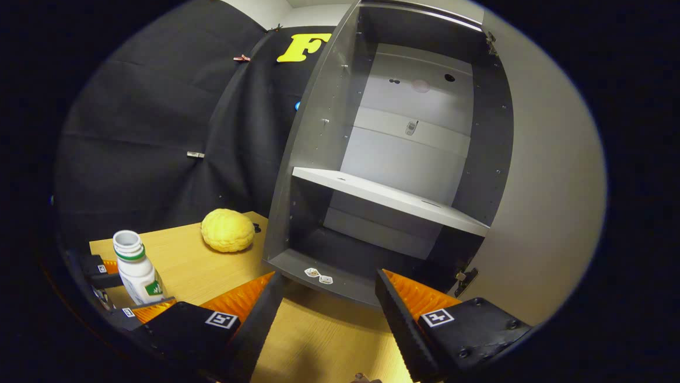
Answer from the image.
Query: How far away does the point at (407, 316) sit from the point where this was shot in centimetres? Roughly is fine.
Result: 8
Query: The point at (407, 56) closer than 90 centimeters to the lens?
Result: Yep
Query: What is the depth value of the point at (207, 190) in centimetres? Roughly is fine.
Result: 83
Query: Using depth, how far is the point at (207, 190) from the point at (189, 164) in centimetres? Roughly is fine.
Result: 19
